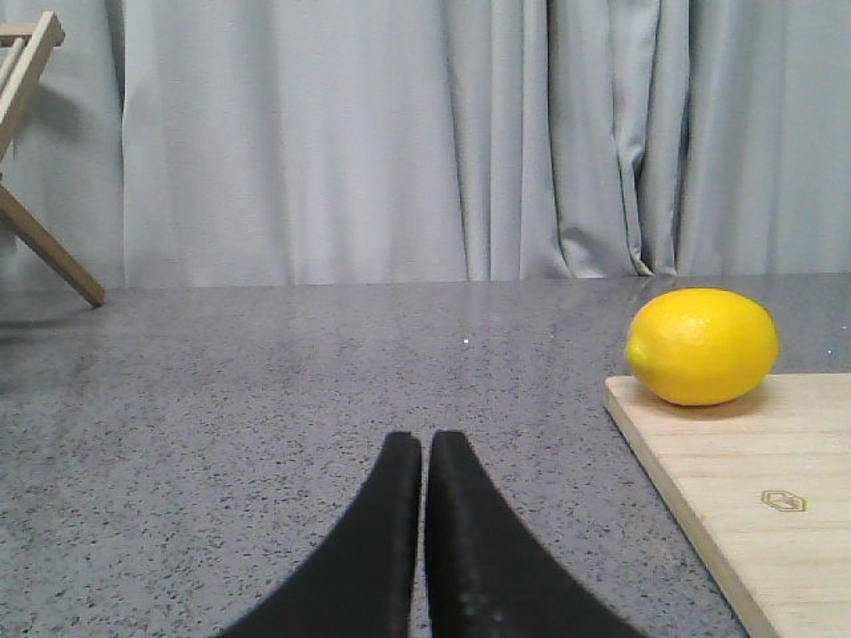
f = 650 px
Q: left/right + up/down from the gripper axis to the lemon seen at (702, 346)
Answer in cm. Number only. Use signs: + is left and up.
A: (-14.7, -7.5)
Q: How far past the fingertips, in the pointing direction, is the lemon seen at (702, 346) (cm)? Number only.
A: 21.2
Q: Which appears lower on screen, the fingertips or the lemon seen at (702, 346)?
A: the fingertips
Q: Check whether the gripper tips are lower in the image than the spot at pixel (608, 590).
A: no
